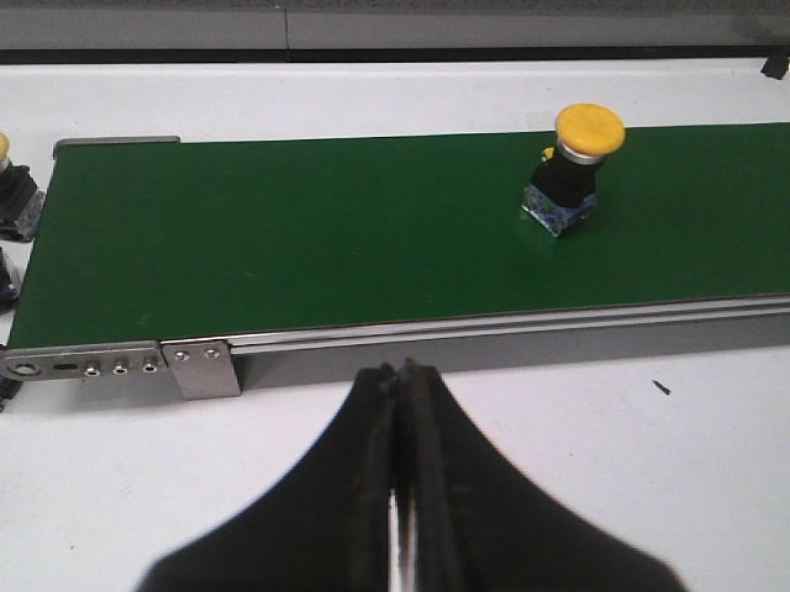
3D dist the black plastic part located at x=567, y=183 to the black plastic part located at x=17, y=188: 14.0 inches
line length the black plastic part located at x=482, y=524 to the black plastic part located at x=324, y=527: 0.7 inches
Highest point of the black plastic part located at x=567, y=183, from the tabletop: 4.8 inches
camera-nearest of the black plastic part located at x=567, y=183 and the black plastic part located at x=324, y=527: the black plastic part located at x=324, y=527
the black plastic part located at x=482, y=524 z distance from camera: 2.7 inches
